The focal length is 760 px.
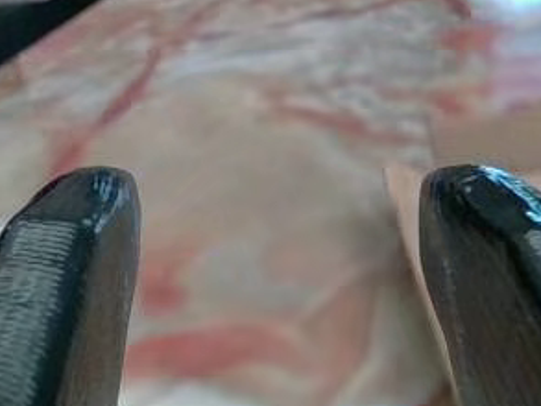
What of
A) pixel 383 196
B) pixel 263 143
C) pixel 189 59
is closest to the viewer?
pixel 383 196

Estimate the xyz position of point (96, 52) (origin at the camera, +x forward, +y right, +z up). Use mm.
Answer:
(588, -140, 121)

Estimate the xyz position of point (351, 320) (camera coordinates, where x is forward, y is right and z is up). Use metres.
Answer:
(0.256, 0.027, -0.038)

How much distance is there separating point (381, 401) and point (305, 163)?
0.159 m

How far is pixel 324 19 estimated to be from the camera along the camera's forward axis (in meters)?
0.576

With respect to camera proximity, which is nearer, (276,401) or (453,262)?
(453,262)

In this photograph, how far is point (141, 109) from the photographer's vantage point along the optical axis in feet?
1.499

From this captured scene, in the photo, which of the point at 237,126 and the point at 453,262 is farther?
the point at 237,126

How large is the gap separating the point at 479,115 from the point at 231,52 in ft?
0.688

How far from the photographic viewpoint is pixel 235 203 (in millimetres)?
335

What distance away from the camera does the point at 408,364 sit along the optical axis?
0.770ft

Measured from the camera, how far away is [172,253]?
1.005 feet

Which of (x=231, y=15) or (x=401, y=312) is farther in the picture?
(x=231, y=15)

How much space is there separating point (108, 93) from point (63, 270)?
444mm

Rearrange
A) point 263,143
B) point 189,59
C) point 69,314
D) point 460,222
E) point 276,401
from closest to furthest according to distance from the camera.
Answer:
point 69,314 → point 460,222 → point 276,401 → point 263,143 → point 189,59

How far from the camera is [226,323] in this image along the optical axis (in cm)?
26.2

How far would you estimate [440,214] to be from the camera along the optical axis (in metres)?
0.098

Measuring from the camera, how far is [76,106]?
48.2 centimetres

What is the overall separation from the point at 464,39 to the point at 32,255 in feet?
1.499

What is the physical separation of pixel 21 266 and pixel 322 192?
0.890 ft

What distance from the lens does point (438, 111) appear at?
396 mm

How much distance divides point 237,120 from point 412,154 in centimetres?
10.9

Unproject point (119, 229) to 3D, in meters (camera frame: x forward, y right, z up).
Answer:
(0.086, -0.017, -0.003)
